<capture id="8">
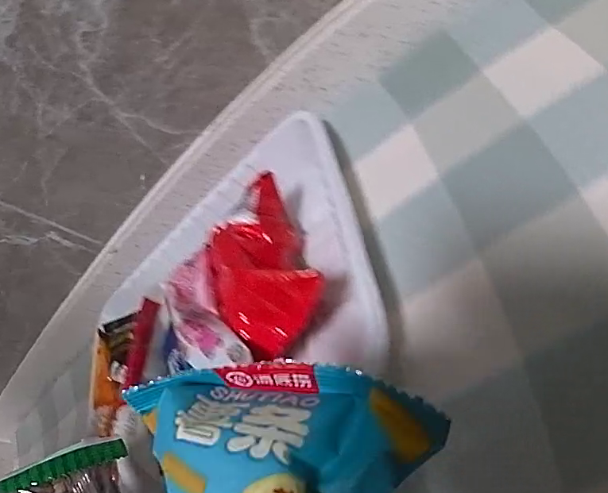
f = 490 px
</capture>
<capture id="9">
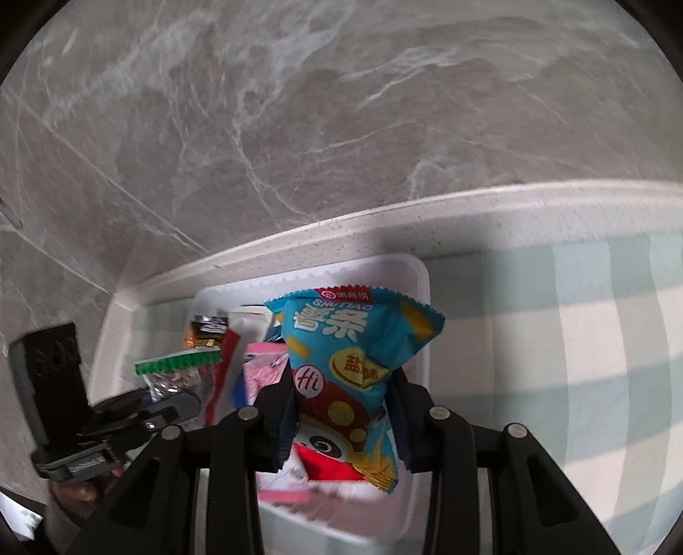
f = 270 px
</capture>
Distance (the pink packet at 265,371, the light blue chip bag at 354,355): 10.1 cm
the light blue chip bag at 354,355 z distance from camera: 8.7 cm
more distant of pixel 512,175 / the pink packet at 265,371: the pink packet at 265,371
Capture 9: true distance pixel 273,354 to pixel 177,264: 21.5 cm
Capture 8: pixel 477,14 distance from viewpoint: 26.5 cm
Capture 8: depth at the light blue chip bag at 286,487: 8.0 cm
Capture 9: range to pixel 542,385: 12.3 cm
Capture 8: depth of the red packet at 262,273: 23.3 cm
